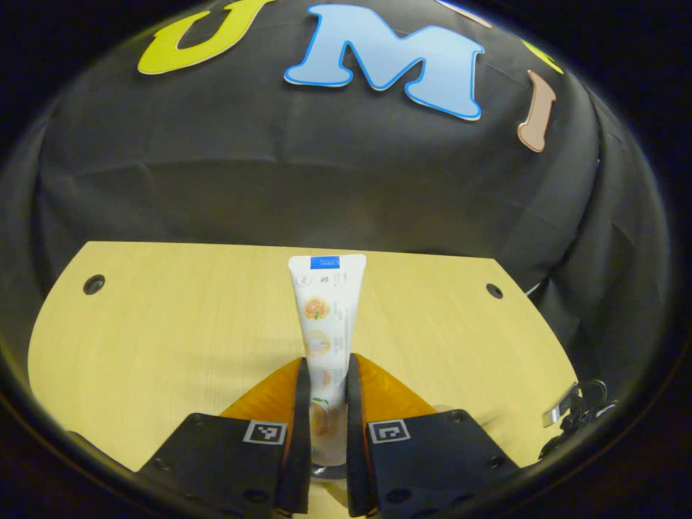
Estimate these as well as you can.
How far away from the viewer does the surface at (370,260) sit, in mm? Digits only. 424
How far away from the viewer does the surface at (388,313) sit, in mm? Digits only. 326
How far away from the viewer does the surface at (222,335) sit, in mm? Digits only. 230
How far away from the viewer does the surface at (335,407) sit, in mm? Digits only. 103
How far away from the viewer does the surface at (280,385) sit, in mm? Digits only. 92
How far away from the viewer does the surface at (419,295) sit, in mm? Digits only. 374
